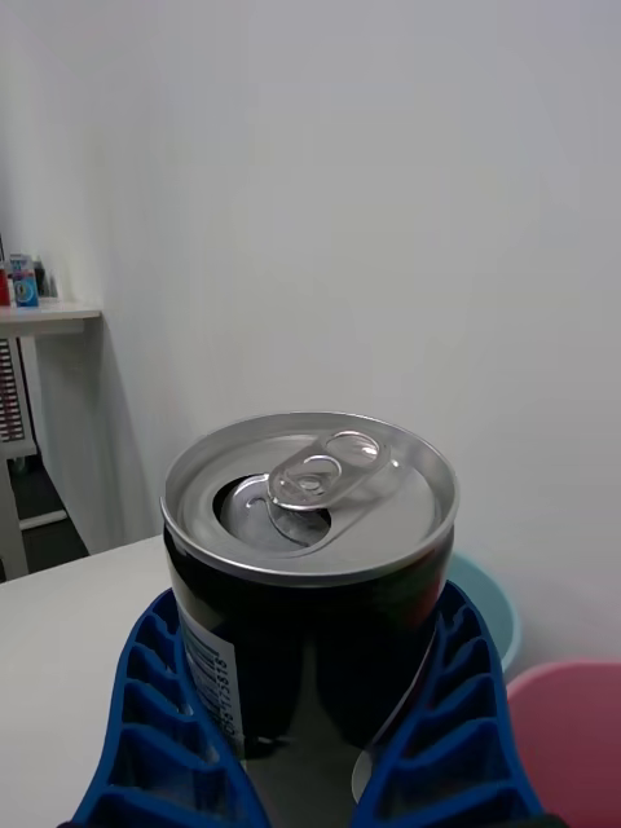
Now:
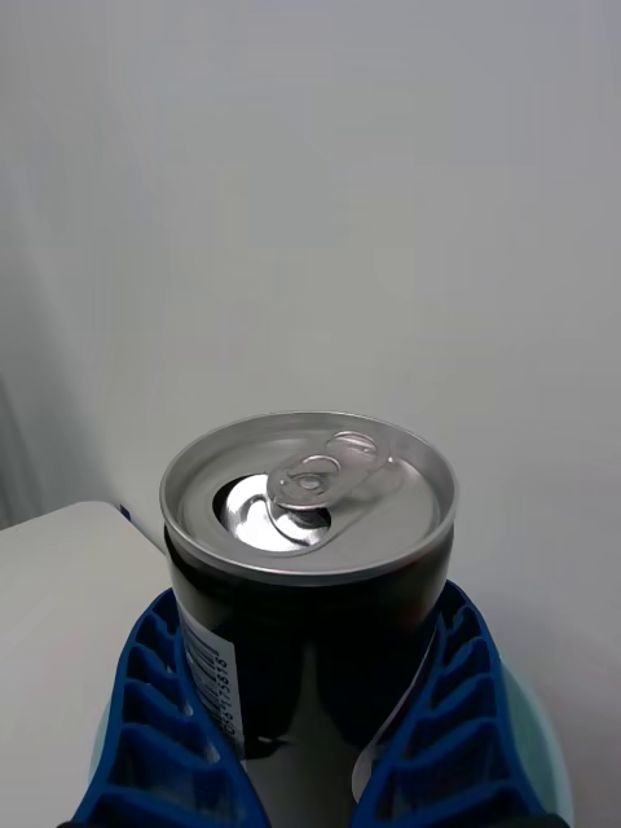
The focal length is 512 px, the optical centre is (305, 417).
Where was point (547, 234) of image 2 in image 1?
[520, 318]
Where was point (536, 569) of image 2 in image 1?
[532, 541]
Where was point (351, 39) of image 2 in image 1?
[402, 202]
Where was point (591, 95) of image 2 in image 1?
[536, 241]
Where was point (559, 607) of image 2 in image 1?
[549, 567]
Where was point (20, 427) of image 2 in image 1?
[144, 468]
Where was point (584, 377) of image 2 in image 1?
[549, 404]
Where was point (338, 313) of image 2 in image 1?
[397, 369]
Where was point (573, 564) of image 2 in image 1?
[555, 534]
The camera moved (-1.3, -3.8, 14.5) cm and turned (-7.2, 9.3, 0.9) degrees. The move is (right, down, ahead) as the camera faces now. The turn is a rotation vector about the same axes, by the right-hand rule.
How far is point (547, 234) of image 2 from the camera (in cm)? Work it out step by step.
In image 1: (520, 318)
Lens distortion: small
With the camera's turn undone = (520, 318) rotated by (7.2, -9.3, -0.9) degrees = (431, 254)
Parallax in x = 431 - 547 = -116 px
Pixels from centre = 431 - 305 = 126 px
Depth = (focal length * move right - pixels from centre * move ahead) / parallax = (512 * (-1.3) - 126 * 14.5) / (-116) = (-665.6 - 1827) / (-116) = -2492.6 / (-116) = 21.5 cm
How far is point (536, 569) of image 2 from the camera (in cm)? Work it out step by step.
In image 1: (532, 541)
Lens distortion: small
With the camera's turn undone = (532, 541) rotated by (7.2, -9.3, -0.9) degrees = (436, 467)
Parallax in y = 467 - 569 = -102 px
Pixels from centre = 467 - 417 = 50 px
Depth = (focal length * move down - pixels from centre * move ahead) / parallax = (512 * (-3.8) - 50 * 14.5) / (-102) = (-1945.6 - 725) / (-102) = -2670.6 / (-102) = 26.2 cm
